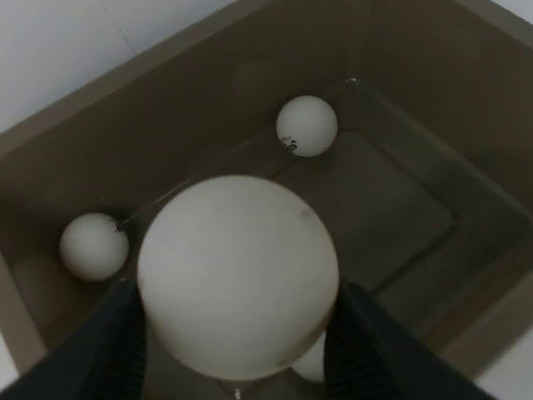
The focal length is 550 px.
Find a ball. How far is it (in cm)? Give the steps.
Pixel: (308, 118)
Endpoints: (276, 126), (337, 126)
Apparent size = 337 − 276 = 61 px
Physical size ≈ 3.9 cm
Distance from the camera = focal length × physical size / apparent size = 550 × 3.9 / 61 = 35.2 cm
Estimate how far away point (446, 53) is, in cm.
34.4
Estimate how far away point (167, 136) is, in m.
0.343
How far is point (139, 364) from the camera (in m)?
0.110
